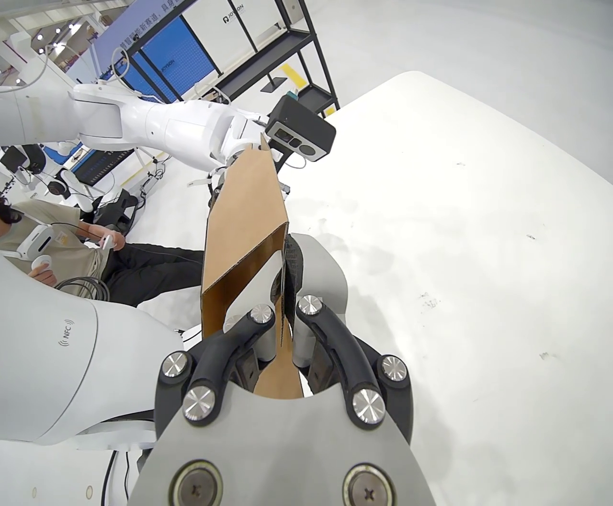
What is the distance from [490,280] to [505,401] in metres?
0.149

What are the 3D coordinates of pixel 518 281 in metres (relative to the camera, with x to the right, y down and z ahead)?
(0.300, 0.052, 0.286)

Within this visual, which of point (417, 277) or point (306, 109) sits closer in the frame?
point (306, 109)

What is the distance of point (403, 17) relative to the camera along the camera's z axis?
2.286 m

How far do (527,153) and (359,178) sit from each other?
11.72 inches

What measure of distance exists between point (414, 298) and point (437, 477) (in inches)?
8.31

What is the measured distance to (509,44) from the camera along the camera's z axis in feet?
4.734

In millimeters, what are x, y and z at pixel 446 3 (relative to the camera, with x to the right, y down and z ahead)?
(1569, -2476, 2089)

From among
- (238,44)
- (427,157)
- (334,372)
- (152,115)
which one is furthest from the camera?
(238,44)

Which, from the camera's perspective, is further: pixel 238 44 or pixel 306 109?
pixel 238 44

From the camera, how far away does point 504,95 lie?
1.278 metres

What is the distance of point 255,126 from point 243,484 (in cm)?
39.4

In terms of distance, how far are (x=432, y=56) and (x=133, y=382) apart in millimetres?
2637

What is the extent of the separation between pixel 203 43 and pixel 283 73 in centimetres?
155.7

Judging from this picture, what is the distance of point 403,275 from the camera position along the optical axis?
1.187ft

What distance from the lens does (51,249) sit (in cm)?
75.6

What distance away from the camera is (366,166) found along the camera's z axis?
51.5cm

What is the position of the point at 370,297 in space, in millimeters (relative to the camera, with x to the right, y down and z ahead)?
(119, 89, 369)

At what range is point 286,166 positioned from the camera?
25.71 inches

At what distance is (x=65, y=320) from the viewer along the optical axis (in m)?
0.296

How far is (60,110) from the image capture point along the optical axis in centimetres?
34.4

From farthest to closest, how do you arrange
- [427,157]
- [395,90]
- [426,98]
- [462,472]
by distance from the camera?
1. [395,90]
2. [426,98]
3. [427,157]
4. [462,472]

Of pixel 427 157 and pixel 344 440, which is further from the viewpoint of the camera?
pixel 427 157
